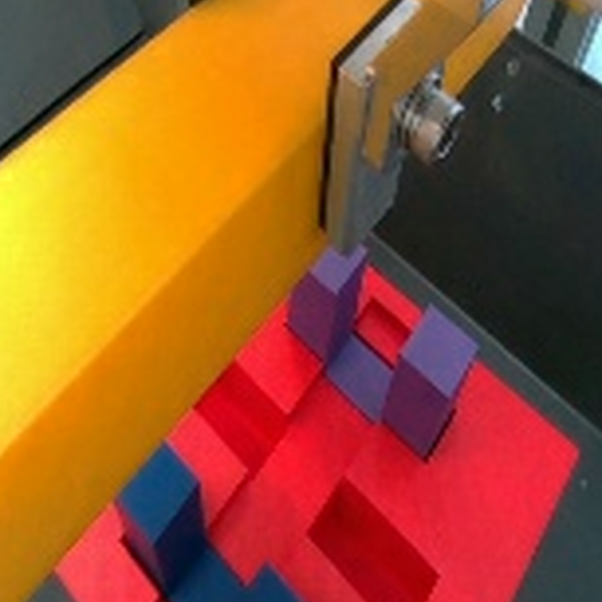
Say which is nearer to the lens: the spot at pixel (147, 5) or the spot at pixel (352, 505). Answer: the spot at pixel (352, 505)
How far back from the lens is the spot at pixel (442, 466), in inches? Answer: 13.9 inches
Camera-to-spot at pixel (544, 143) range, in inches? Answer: 14.6 inches
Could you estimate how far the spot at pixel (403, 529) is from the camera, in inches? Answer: 13.2 inches
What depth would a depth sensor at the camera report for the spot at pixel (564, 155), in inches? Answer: 14.5 inches
